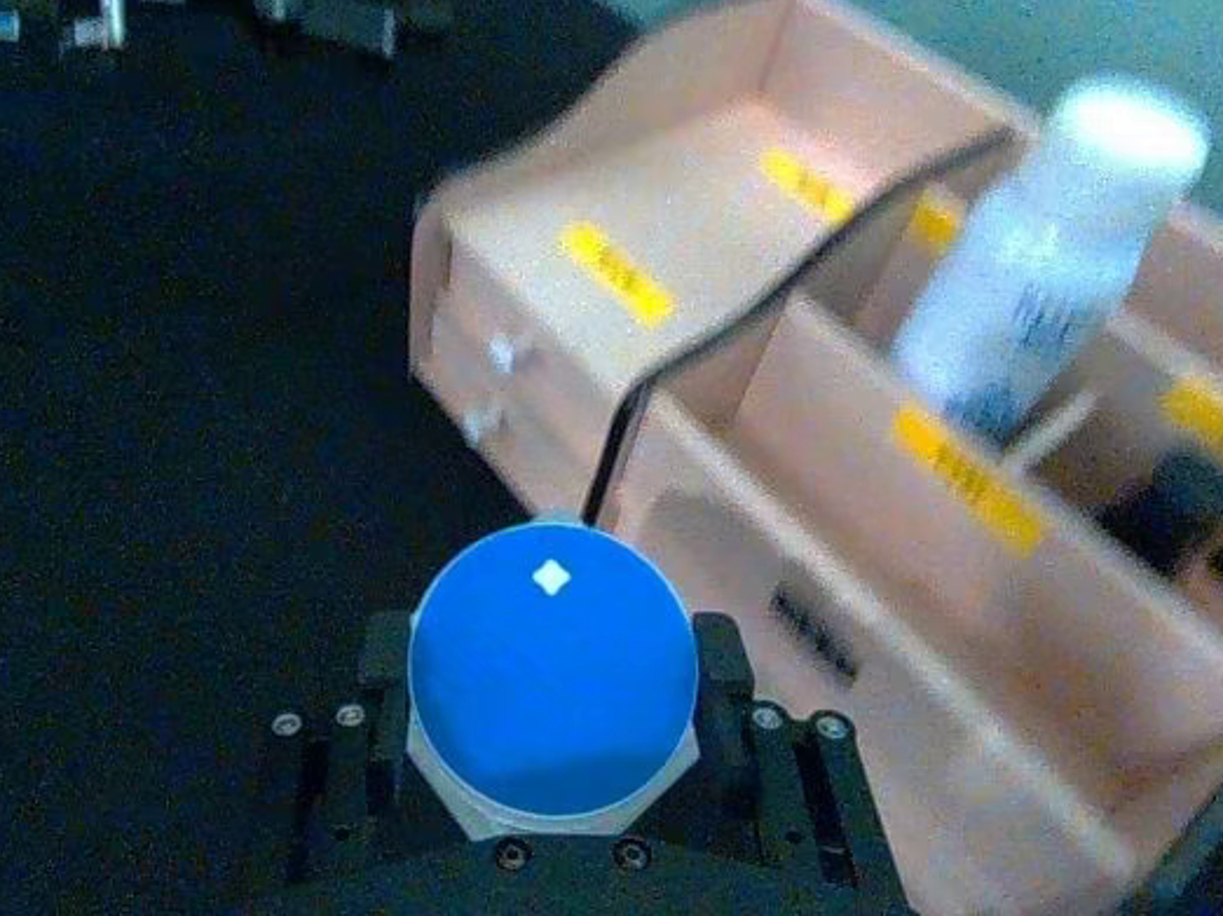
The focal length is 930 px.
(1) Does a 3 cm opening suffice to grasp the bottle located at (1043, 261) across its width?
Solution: no
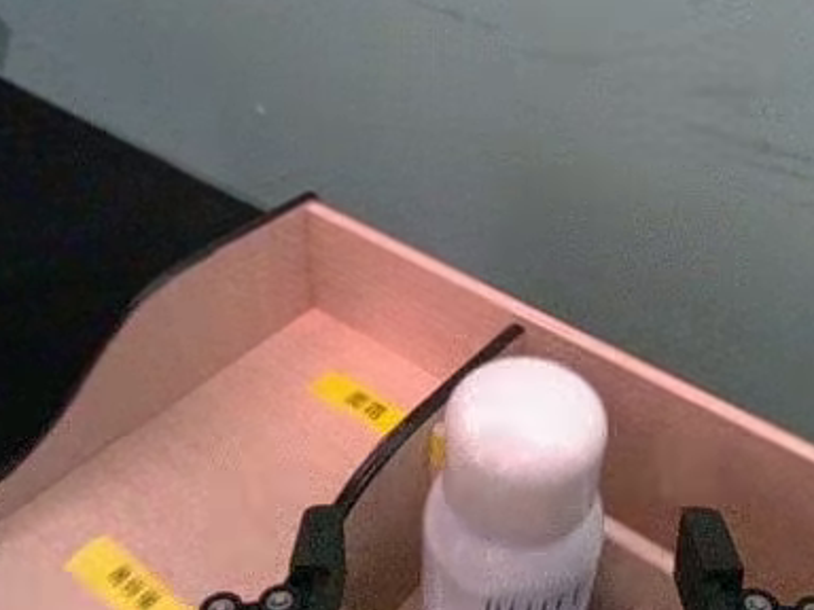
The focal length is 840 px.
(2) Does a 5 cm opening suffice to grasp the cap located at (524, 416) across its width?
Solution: yes
